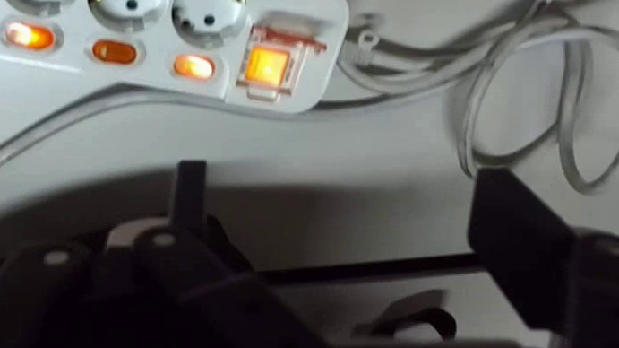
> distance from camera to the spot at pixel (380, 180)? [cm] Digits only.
45.9
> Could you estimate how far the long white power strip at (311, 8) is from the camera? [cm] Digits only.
33.9
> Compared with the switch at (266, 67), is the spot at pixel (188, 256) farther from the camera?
No
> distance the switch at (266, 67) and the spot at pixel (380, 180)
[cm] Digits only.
14.4
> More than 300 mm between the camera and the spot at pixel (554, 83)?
Yes
